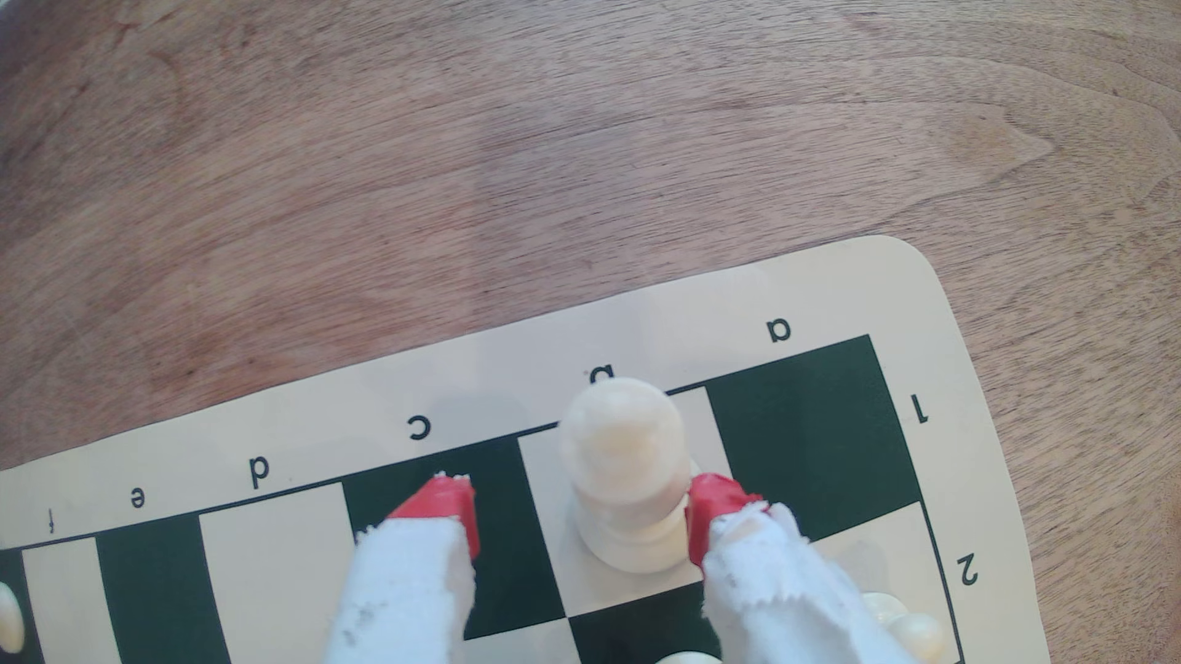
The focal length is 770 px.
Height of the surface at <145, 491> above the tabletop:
0.0 centimetres.
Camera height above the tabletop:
14.5 centimetres.
